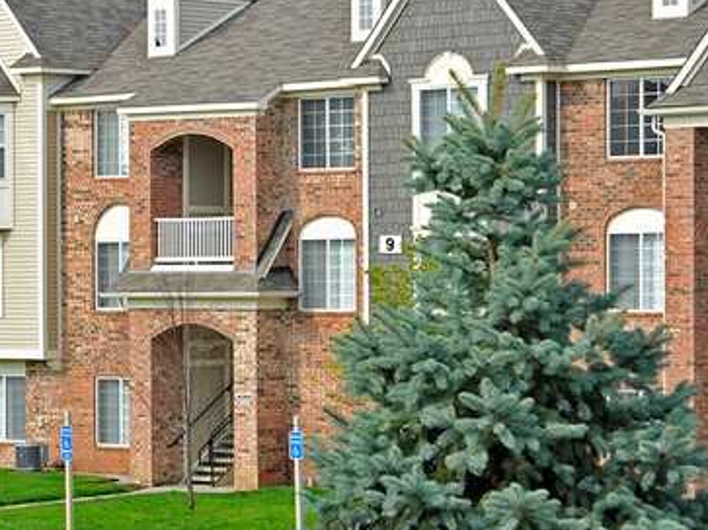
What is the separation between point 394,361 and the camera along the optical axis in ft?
44.7

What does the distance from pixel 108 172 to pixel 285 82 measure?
19.4ft

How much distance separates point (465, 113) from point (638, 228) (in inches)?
1159

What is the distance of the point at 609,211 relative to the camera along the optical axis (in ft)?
145

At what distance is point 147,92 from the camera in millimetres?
50019

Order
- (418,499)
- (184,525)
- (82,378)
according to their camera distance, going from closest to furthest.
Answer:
(418,499) < (184,525) < (82,378)

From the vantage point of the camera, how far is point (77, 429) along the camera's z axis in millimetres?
52538

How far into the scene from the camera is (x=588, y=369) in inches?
546

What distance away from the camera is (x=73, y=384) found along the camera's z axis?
52693 millimetres

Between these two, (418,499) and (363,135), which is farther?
(363,135)

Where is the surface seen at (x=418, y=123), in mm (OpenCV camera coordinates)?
(1193, -2623, 45417)

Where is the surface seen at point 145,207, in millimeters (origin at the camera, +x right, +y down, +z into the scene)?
(-4271, -1178, 49949)

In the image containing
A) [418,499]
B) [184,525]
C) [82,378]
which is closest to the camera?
[418,499]

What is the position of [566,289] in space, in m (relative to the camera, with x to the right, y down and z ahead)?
(1.20, 0.14, 13.85)

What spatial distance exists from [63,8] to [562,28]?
528 inches

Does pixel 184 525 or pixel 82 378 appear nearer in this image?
pixel 184 525

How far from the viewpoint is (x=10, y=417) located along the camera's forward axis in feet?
176

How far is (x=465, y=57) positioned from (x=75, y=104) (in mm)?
10694

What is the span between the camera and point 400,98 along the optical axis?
151 ft

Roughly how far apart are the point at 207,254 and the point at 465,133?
35373 millimetres

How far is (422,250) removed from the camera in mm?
14233

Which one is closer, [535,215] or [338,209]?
[535,215]

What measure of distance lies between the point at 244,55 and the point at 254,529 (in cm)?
1253
